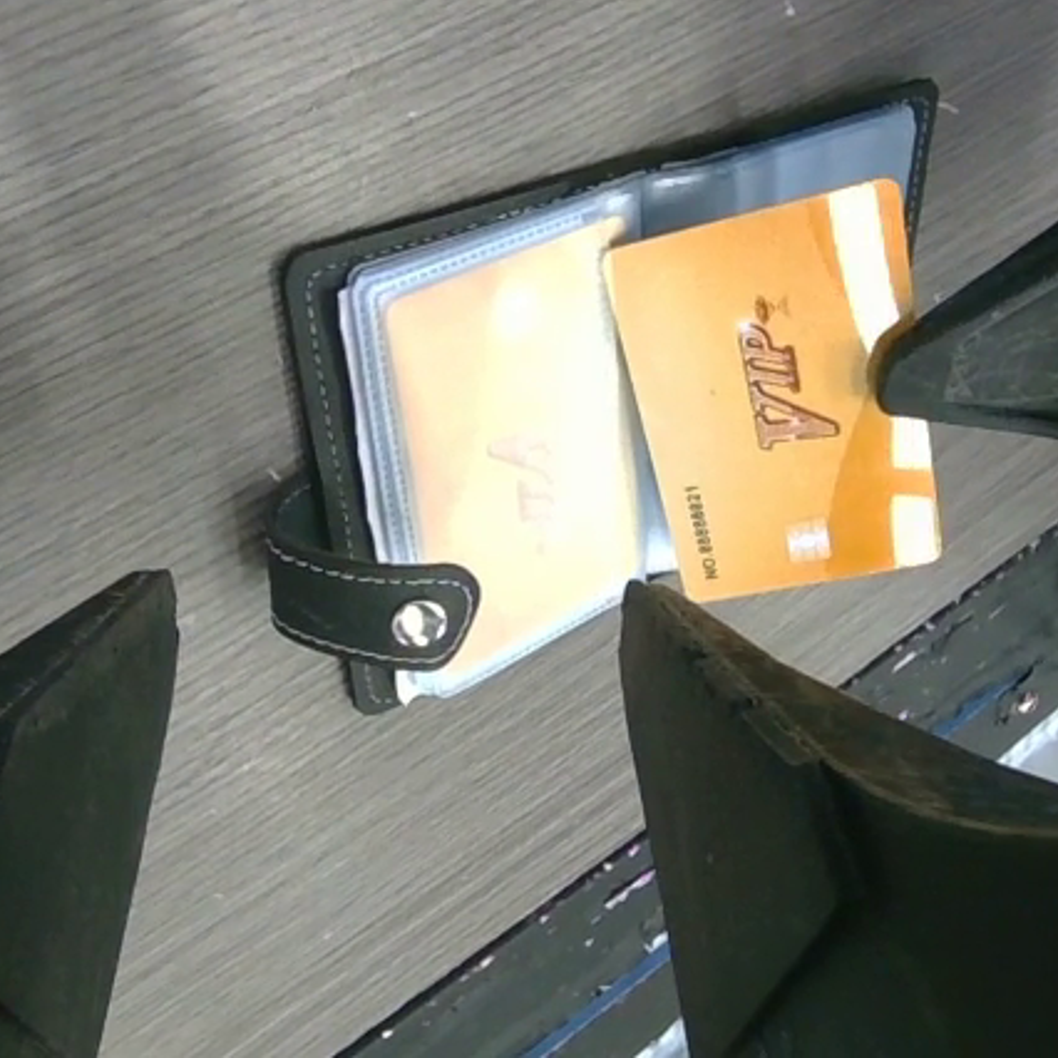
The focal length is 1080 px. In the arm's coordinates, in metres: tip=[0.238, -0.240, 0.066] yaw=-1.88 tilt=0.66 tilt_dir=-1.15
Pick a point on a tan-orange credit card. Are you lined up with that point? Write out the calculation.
Tan-orange credit card: pixel (758, 299)
Where the gripper would land if lowered vertically: (241, 455)
Gap right in the image ≈ 0.096 m
Gap up in the image ≈ 0.022 m
Image right, in the arm's axes = (cos(yaw), sin(yaw)) = (cos(-1.88), sin(-1.88)) = (-0.304, -0.953)
Image up, in the arm's axes = (-sin(yaw), cos(yaw)) = (0.953, -0.304)
Move = gap right × image right + gap up × image up = 0.096 × (-0.304, -0.953) + 0.022 × (0.953, -0.304) = (-0.008, -0.098) m
Goal = tip + move = (0.238, -0.240) + (-0.008, -0.098) = (0.230, -0.338) m
Length of the move = √((-0.008)² + (-0.098)²) = 0.098 m
Lined up (within 0.02 m)? 0.098 ≥ 0.02, so no
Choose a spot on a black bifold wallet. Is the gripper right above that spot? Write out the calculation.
Black bifold wallet: pixel (371, 612)
Where the gripper would land if lowered vertically: (241, 455)
Gap right in the image ≈ 0.011 m
Gap up in the image ≈ -0.022 m
Image right, in the arm's axes = (cos(yaw), sin(yaw)) = (cos(-1.88), sin(-1.88)) = (-0.304, -0.953)
Image up, in the arm's axes = (-sin(yaw), cos(yaw)) = (0.953, -0.304)
Move = gap right × image right + gap up × image up = 0.011 × (-0.304, -0.953) + (-0.022) × (0.953, -0.304) = (-0.024, -0.004) m
Goal = tip + move = (0.238, -0.240) + (-0.024, -0.004) = (0.214, -0.244) m
Length of the move = √((-0.024)² + (-0.004)²) = 0.024 m
Lined up (within 0.02 m)? 0.024 ≥ 0.02, so no
